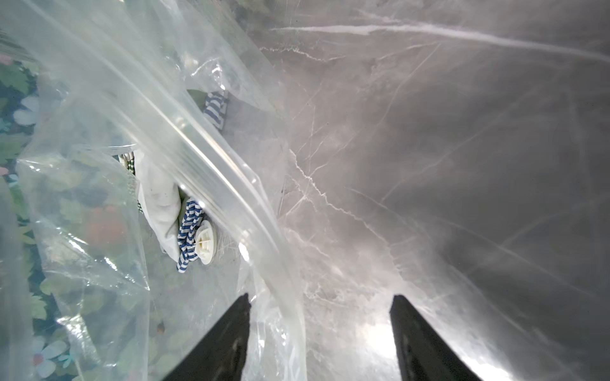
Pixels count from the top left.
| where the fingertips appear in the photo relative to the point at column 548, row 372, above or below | Above |
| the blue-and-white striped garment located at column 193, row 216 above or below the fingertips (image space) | Above |
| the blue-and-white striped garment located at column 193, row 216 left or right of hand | Left |
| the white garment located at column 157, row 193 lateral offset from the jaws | 0.186 meters left |
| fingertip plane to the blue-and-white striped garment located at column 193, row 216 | 0.152 meters |
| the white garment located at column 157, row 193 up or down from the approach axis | Down |
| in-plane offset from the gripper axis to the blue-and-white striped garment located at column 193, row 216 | 0.144 meters left / 0.057 meters down |
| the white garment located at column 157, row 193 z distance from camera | 0.256 meters |
